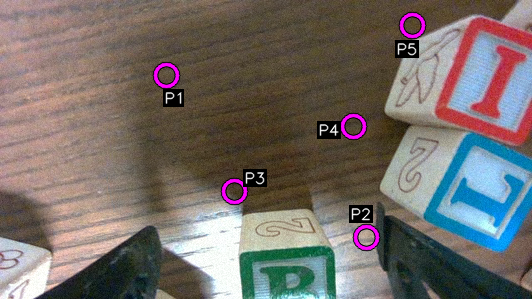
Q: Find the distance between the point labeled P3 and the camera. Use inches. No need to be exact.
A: The camera is 4 in from the point labeled P3.
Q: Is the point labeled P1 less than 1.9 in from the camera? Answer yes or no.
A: No
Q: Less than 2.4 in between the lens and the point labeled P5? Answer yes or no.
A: No
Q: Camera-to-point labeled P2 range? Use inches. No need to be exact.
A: Roughly 5 in from the viewpoint.
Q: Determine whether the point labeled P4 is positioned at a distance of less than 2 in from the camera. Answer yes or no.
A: No
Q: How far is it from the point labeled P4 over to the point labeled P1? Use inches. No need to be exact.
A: Close to 3 in.
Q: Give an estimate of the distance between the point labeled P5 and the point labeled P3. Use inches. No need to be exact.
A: Around 4 in.
